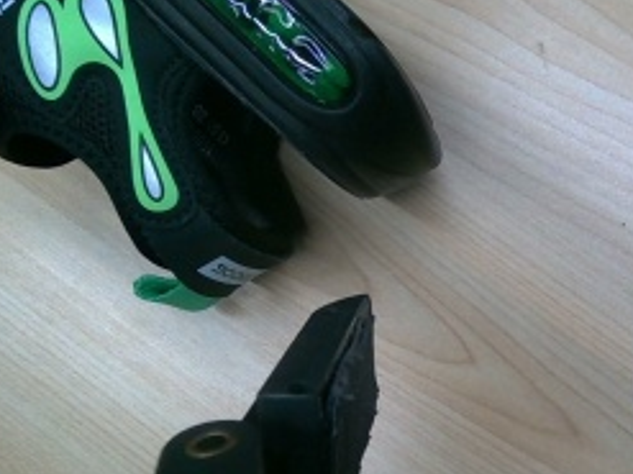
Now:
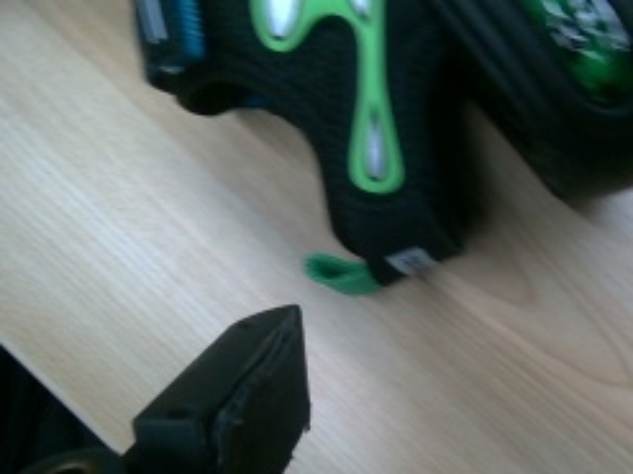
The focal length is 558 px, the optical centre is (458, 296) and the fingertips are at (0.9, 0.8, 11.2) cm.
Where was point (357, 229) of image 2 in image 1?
[157, 246]
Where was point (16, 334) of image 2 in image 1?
out of view
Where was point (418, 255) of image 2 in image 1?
[225, 263]
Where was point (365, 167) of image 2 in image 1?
[147, 190]
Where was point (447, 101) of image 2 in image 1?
[232, 123]
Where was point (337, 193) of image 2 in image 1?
[132, 217]
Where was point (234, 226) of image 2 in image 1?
[95, 264]
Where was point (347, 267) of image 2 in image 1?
[171, 284]
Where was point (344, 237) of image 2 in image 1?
[151, 255]
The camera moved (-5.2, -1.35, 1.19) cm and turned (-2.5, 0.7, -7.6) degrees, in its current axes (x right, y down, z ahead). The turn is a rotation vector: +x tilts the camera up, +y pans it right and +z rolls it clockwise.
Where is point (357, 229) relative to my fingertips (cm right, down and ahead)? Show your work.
In image 1: (157, 246)
Lens distortion: small
Without the rotation = (157, 246) rotated by (2.5, -0.7, 7.6) degrees = (157, 181)
Parallax in x = 157 - 357 = -200 px
Pixels from centre = 157 - 458 = -301 px
Depth = (focal length * move right - pixels from centre * move ahead) / parallax = (558 * (-5.2) - (-301) * 1.19) / (-200) = (-2901.6 - (-358.19)) / (-200) = -2543.41 / (-200) = 12.7 cm
Right of the camera = (x - centre x) * depth / focal length = (357 - 458) * 12.7 / 558 = -2.3 cm
Down from the camera = (y - centre y) * depth / focal length = (229 - 296) * 12.7 / 558 = -1.5 cm
Offset = (right, down, depth) - fingertips = (-2.3, -1.5, 12.7) - (0.9, 0.8, 11.2) = (-3.2, -2.3, 1.5) cm
Between the fingers? no
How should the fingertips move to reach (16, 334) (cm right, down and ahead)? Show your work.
In image 1: out of view, so can't triangulate
Depth: about 17.0 cm
Right of the camera = (x - centre x) * depth / focal length = (16 - 458) * 17.0 / 558 = -13.5 cm
Down from the camera = (y - centre y) * depth / focal length = (334 - 296) * 17.0 / 558 = 1.2 cm
Offset = (right, down, depth) - fingertips = (-13.5, 1.2, 17.0) - (0.9, 0.8, 11.2) = (-14.4, 0.4, 5.8) cm
Between the fingers? no
